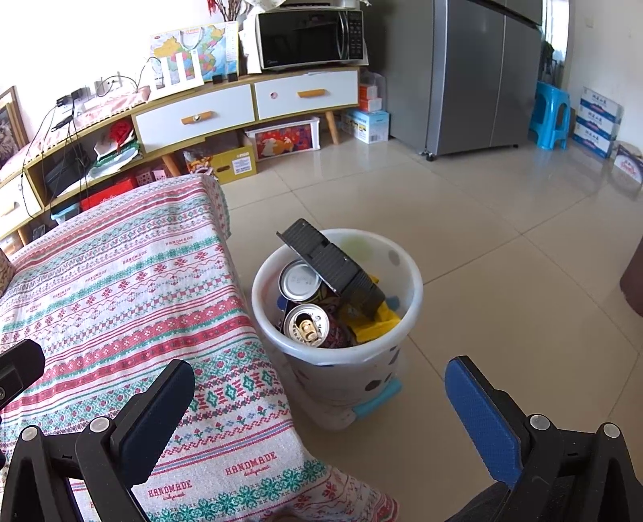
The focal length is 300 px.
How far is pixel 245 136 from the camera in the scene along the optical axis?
47.97 inches

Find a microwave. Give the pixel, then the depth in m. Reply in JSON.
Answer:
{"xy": [309, 36], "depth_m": 0.936}

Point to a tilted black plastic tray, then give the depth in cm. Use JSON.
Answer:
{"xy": [333, 261], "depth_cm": 30.2}

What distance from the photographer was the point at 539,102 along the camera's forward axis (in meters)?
1.45

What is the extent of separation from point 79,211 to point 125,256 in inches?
36.45

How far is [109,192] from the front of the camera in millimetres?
1041

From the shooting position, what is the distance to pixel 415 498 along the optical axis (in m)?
0.40

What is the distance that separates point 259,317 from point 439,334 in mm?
485

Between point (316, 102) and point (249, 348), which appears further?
point (316, 102)

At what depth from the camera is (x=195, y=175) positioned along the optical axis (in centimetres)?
54.9

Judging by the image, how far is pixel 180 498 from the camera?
168 millimetres

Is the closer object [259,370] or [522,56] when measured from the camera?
[259,370]

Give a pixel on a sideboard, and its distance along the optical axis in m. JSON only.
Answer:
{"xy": [240, 112], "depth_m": 1.083}

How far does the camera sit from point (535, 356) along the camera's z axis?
22.86 inches

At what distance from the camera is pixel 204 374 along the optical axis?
0.841 ft

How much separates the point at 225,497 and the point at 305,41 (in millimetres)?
1348

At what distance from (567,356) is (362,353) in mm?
682

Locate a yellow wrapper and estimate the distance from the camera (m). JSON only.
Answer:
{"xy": [373, 325], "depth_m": 0.358}

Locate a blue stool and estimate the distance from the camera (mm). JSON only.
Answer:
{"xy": [551, 114], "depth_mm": 1410}

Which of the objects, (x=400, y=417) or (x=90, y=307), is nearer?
(x=90, y=307)

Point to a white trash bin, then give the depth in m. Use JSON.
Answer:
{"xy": [337, 361], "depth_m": 0.276}

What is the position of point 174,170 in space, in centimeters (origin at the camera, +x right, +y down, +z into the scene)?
(-64.3, -44.2, 113.7)

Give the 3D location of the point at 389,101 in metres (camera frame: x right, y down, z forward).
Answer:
(0.340, -0.868, 1.324)
